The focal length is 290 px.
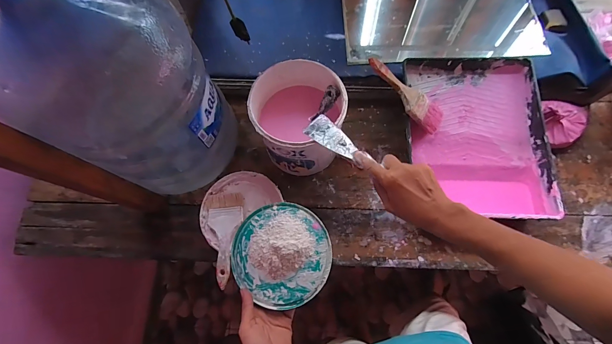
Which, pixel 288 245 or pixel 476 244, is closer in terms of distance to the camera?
pixel 476 244

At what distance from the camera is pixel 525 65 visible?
2.102 ft

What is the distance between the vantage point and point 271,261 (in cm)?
45.3

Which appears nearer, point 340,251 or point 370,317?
point 340,251

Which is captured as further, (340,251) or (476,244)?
(340,251)

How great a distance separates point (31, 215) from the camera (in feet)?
2.21

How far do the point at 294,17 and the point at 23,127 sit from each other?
0.65 meters

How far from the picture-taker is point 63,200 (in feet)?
2.27

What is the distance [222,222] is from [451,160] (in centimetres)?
51.1

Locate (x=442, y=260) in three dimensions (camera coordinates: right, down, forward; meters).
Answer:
(0.283, 0.183, 0.609)

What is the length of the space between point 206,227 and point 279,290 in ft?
0.83

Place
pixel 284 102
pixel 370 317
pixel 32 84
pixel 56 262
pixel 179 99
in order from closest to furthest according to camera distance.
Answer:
pixel 32 84, pixel 179 99, pixel 284 102, pixel 56 262, pixel 370 317

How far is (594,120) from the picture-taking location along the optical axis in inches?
26.93

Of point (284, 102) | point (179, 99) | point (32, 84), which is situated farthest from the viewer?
point (284, 102)

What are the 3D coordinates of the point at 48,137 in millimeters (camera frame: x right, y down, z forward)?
(-324, -44, 370)

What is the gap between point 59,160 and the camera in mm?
399

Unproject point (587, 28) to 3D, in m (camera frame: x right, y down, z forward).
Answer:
(0.689, -0.352, 0.702)

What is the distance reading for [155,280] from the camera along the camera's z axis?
4.353 feet

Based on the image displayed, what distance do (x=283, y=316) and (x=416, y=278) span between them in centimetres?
94.4

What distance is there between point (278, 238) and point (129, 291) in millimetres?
1132

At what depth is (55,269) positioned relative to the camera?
987 millimetres

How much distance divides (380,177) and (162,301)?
1266 millimetres

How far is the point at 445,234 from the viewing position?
36.6 centimetres
